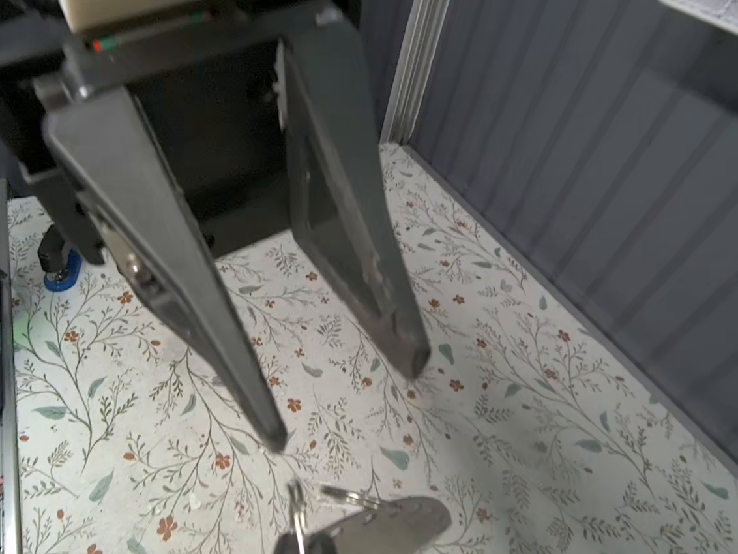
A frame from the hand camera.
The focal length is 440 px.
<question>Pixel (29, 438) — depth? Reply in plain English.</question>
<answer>About 14.9in from the camera.</answer>
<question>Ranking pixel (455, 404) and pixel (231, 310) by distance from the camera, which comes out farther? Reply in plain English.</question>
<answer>Pixel (455, 404) is the farther one.</answer>
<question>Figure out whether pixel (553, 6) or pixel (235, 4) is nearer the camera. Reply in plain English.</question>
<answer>That's pixel (235, 4).</answer>
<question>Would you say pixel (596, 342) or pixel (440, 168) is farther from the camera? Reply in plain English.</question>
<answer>Looks like pixel (440, 168).</answer>
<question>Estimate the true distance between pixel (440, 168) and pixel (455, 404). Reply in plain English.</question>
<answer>I get 20.9in.</answer>
